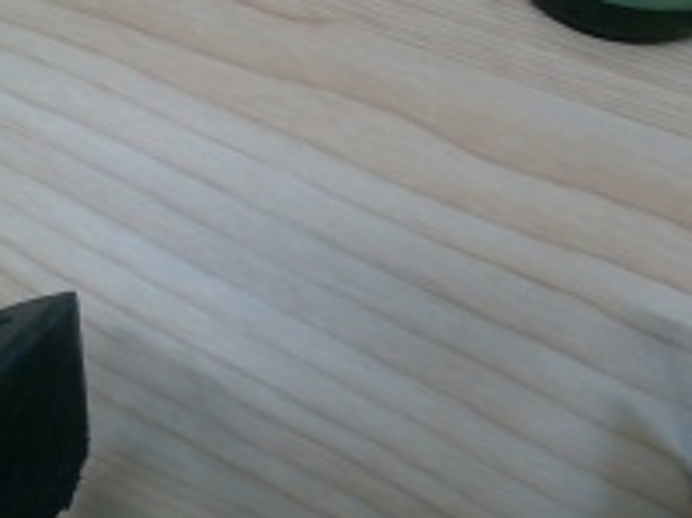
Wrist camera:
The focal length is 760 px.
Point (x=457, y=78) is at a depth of 0.14 m.
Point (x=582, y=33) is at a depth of 0.15 m.
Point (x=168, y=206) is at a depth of 0.13 m.
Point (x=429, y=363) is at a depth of 0.11 m.
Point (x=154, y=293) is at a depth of 0.12 m.
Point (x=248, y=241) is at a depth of 0.12 m.
